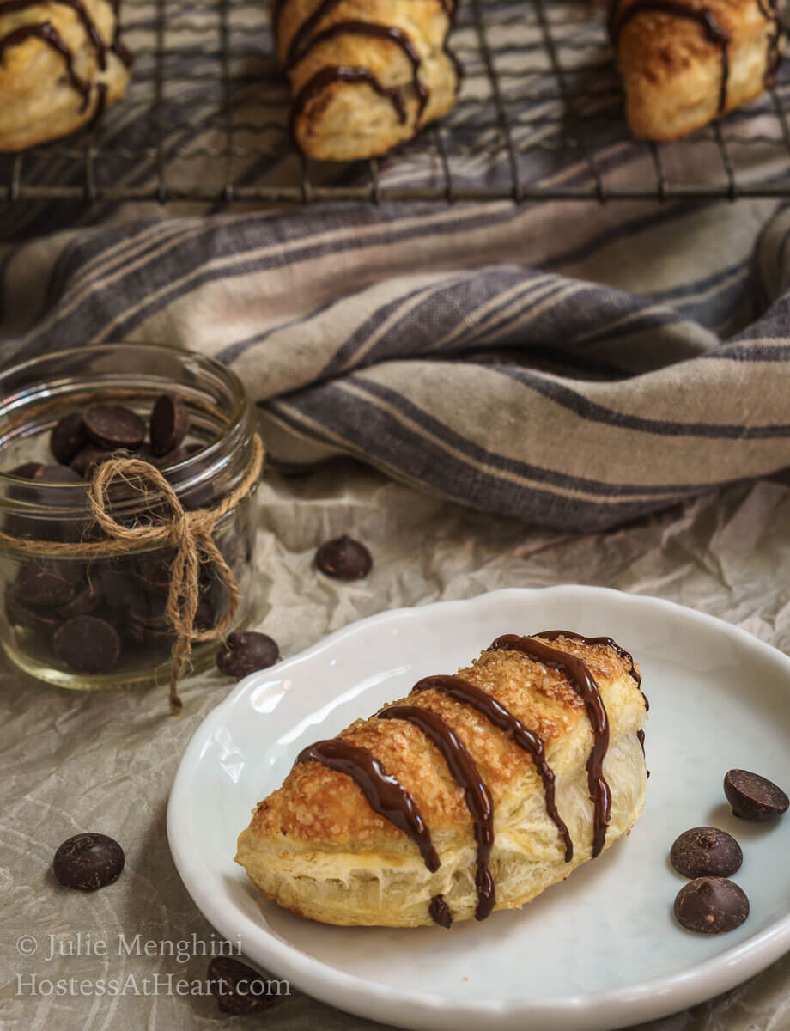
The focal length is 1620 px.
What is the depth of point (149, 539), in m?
0.441
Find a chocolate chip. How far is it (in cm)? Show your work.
Location: (711, 905)
Opposite edges: (675, 906), (748, 905)
Span in the image = √((748 - 675)² + (906 - 905)²) = 73 px
Actual span ≈ 1.7 cm
Distance from the camera = focal length × actual span / span in the image = 1620 × 1.7 / 73 = 37.7 cm
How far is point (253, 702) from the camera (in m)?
0.436
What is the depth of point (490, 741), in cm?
38.2
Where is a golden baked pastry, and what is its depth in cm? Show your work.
Location: (461, 789)
Opposite edges: (258, 885), (644, 702)
Span in the image = √((644 - 258)² + (885 - 702)²) = 427 px
Actual span ≈ 10.0 cm
Distance from the camera = focal length × actual span / span in the image = 1620 × 10.0 / 427 = 37.9 cm
